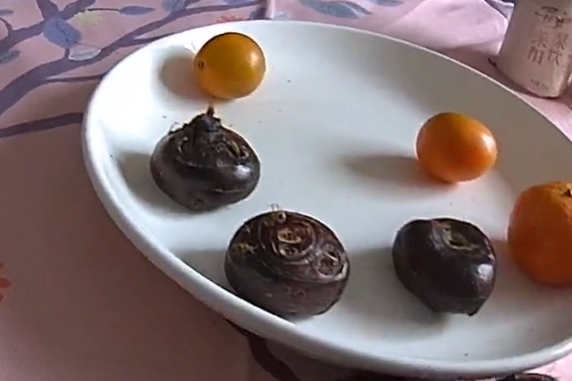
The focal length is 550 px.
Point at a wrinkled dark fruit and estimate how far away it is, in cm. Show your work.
Position in the image: (205, 164)
Opposite edges: (171, 132), (239, 201)
Size in the image = √((239 − 171)² + (201 − 132)²) = 97 px
Real size ≈ 3.9 cm
Depth = focal length × real size / size in the image = 550 × 3.9 / 97 = 22.1 cm
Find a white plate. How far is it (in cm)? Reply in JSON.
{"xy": [339, 108], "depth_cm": 30.0}
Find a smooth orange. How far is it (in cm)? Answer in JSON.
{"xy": [558, 233], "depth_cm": 18.7}
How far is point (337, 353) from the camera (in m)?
0.145
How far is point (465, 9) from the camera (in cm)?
48.7
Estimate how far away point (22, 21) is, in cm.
36.8
